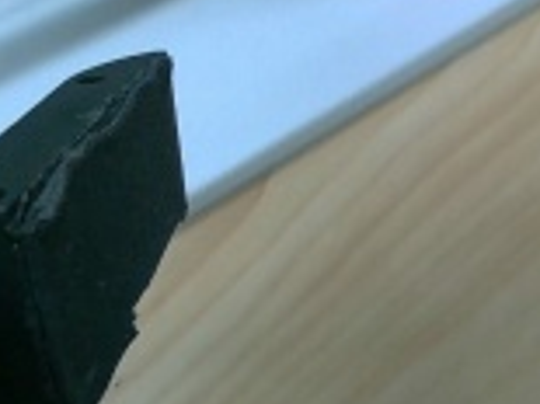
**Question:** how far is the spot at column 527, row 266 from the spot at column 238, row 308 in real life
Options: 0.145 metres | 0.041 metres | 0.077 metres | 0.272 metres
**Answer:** 0.077 metres

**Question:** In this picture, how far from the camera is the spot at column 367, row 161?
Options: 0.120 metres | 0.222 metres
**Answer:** 0.222 metres

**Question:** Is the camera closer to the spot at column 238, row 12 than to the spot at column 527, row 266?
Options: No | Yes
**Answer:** No

